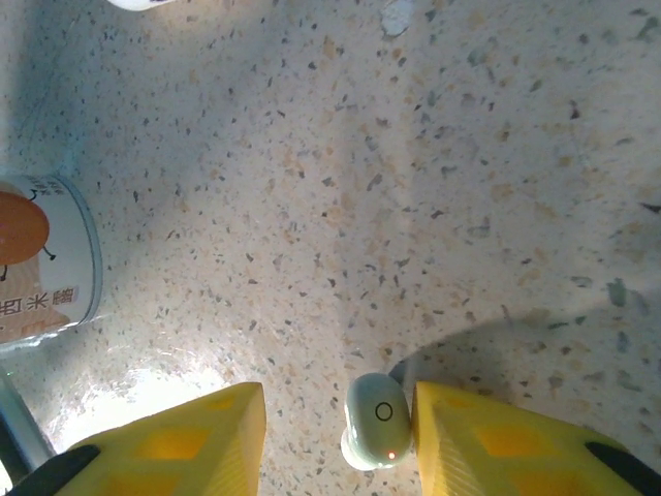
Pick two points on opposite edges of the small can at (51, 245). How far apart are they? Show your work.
Real size ≈ 7.1 cm
Endpoints: (51, 176), (51, 333)
Apparent size = 333 - 176 = 157 px
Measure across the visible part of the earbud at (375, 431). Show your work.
Real size ≈ 2.2 cm
Endpoints: (375, 373), (375, 468)
Apparent size = 468 - 373 = 95 px
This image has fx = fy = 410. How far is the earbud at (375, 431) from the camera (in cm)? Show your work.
Distance = focal length × real size / apparent size = 410 × 2.2 / 95 = 9.5 cm
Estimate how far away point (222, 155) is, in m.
0.126
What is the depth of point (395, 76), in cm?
9.2
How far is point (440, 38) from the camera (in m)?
0.085
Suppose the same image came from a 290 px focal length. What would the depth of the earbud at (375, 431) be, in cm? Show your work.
Distance = focal length × real size / apparent size = 290 × 2.2 / 95 = 6.7 cm
